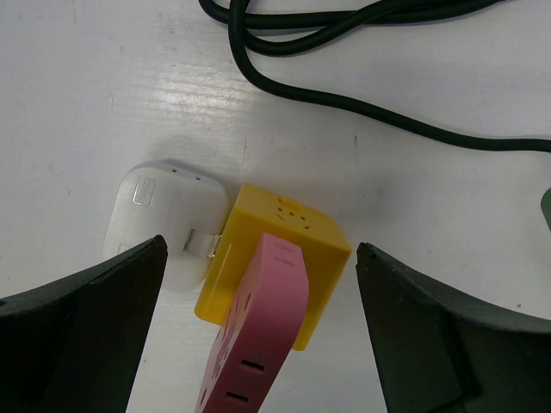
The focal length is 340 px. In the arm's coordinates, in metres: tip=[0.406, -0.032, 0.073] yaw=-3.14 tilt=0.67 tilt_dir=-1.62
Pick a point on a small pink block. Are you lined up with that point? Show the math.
Small pink block: pixel (251, 348)
Where the gripper would land if lowered vertically: (260, 248)
Offset right in the picture ≈ -0.003 m
Offset up in the picture ≈ -0.011 m
Picture right, in the arm's axes = (cos(yaw), sin(yaw)) = (cos(-3.14), sin(-3.14)) = (-1.000, -0.002)
Picture up, in the arm's axes = (-sin(yaw), cos(yaw)) = (0.002, -1.000)
Move = offset right * picture right + offset up * picture up = -0.003 * (-1.000, -0.002) + (-0.011) * (0.002, -1.000) = (0.003, 0.011) m
Goal = tip + move = (0.406, -0.032) + (0.003, 0.011) = (0.409, -0.021) m
Length of the move = sqrt(0.003^2 + 0.011^2) = 0.011 m
Lined up (within 0.02 m)? 0.011 < 0.02, so yes
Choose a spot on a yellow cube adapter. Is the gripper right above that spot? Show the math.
Yellow cube adapter: pixel (261, 211)
Where the gripper would land if lowered vertically: (260, 248)
Offset right in the picture ≈ 0.000 m
Offset up in the picture ≈ 0.015 m
Picture right, in the arm's axes = (cos(yaw), sin(yaw)) = (cos(-3.14), sin(-3.14)) = (-1.000, -0.002)
Picture up, in the arm's axes = (-sin(yaw), cos(yaw)) = (0.002, -1.000)
Move = offset right * picture right + offset up * picture up = 0.000 * (-1.000, -0.002) + 0.015 * (0.002, -1.000) = (0.000, -0.015) m
Goal = tip + move = (0.406, -0.032) + (0.000, -0.015) = (0.406, -0.047) m
Length of the move = sqrt(0.000^2 + (-0.015)^2) = 0.015 m
Lined up (within 0.02 m)? 0.015 < 0.02, so yes
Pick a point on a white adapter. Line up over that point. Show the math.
White adapter: pixel (173, 202)
Where the gripper would land if lowered vertically: (260, 248)
Offset right in the picture ≈ -0.045 m
Offset up in the picture ≈ 0.015 m
Picture right, in the arm's axes = (cos(yaw), sin(yaw)) = (cos(-3.14), sin(-3.14)) = (-1.000, -0.002)
Picture up, in the arm's axes = (-sin(yaw), cos(yaw)) = (0.002, -1.000)
Move = offset right * picture right + offset up * picture up = -0.045 * (-1.000, -0.002) + 0.015 * (0.002, -1.000) = (0.045, -0.015) m
Goal = tip + move = (0.406, -0.032) + (0.045, -0.015) = (0.451, -0.047) m
Length of the move = sqrt(0.045^2 + (-0.015)^2) = 0.047 m
Lined up before moving (within 0.02 m)? 0.047 >= 0.02, so no
